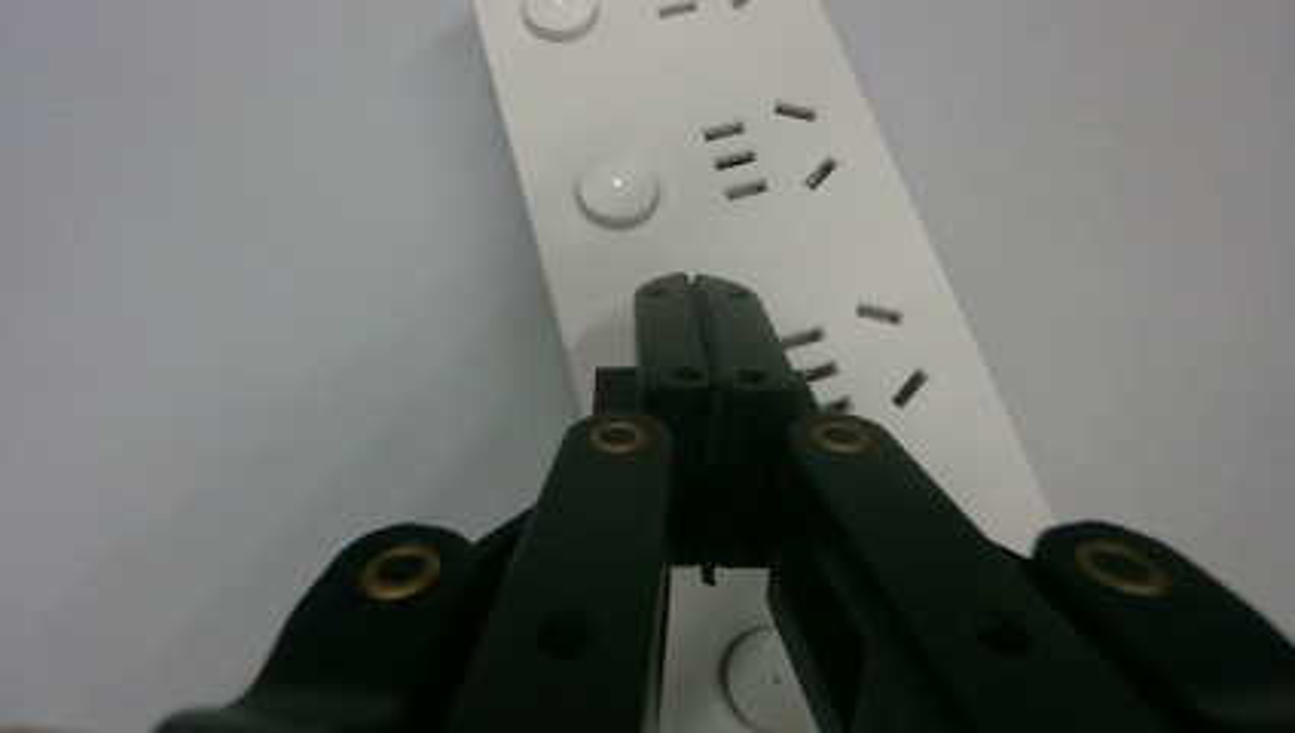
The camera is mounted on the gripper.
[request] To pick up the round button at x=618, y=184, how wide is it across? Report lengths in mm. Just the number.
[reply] 14
